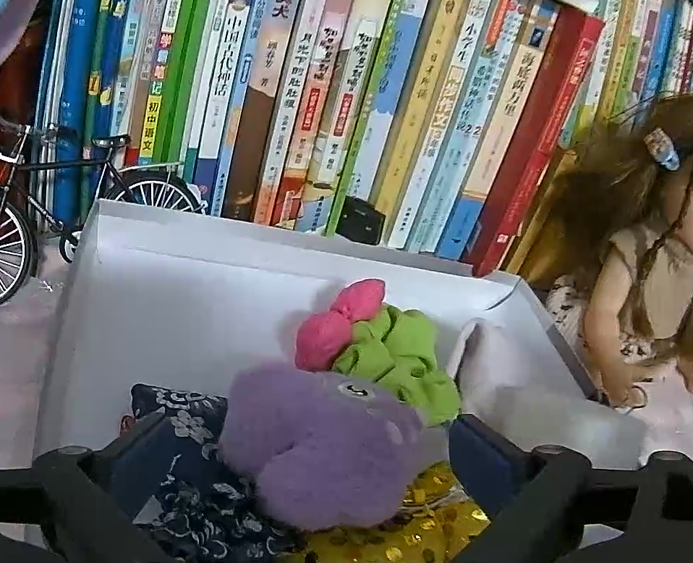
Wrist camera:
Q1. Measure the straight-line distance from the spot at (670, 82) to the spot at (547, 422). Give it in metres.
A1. Around 0.387 m

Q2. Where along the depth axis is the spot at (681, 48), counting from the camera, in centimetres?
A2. Around 40.5 cm

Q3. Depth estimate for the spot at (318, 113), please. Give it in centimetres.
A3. Around 36.0 cm

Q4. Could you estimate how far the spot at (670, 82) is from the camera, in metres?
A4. Around 0.421 m

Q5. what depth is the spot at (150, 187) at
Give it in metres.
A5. Around 0.312 m

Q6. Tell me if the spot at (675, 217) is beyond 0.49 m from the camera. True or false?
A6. False

